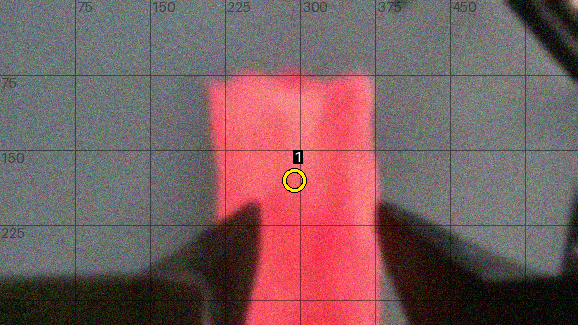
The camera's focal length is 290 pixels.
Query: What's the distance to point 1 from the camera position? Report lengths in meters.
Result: 0.16 m
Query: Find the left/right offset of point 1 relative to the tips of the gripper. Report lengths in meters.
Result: 0.01 m left
